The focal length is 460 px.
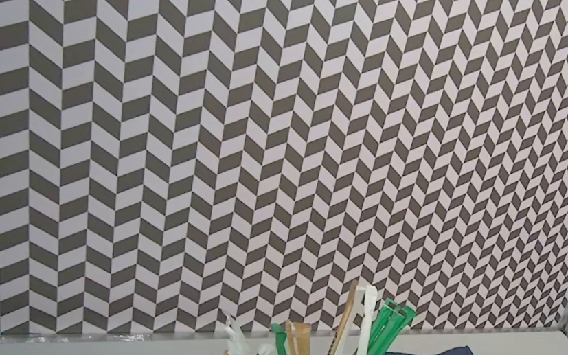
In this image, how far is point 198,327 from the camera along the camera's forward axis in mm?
706

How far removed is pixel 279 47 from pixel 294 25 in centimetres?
3.0

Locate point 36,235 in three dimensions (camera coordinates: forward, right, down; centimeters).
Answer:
(62.7, -25.5, 6.7)

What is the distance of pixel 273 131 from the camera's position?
2.101ft

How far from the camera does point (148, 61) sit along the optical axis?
1.941ft

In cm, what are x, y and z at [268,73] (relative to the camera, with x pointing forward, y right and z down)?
(61.7, -0.9, -11.4)

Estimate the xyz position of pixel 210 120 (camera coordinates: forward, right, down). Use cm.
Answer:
(62.2, -7.5, -5.9)

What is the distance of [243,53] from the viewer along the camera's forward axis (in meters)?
0.60

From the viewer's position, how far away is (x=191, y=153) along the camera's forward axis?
24.80 inches

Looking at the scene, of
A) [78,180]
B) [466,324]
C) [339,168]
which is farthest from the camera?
[466,324]

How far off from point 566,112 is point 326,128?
43.3cm

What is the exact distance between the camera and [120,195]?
2.068 feet

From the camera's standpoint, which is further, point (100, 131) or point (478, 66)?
point (478, 66)

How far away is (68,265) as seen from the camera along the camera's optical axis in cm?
64.4

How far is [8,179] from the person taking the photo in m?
0.60

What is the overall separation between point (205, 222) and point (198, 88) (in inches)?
6.27

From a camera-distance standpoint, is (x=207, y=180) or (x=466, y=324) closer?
(x=207, y=180)

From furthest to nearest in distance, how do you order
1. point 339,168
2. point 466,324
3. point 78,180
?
1. point 466,324
2. point 339,168
3. point 78,180

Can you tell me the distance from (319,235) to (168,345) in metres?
0.24

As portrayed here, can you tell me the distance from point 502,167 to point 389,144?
0.22 metres

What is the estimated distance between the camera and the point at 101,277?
25.86 inches

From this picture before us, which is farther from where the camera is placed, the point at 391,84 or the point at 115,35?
the point at 391,84

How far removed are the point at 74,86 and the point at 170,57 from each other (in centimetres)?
9.5
